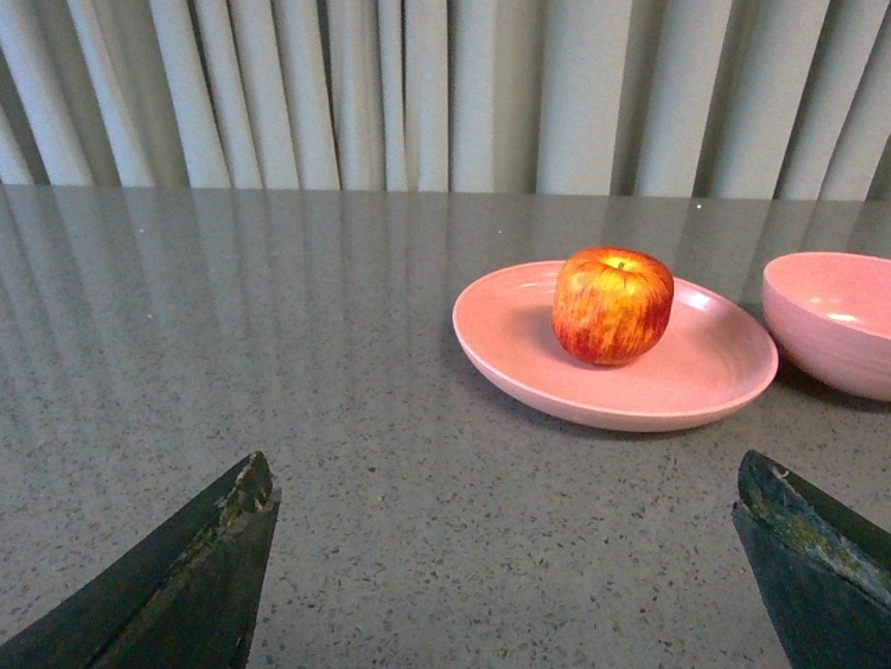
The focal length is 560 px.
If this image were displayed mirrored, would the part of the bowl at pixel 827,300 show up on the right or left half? left
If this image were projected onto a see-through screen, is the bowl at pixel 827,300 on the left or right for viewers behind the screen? left
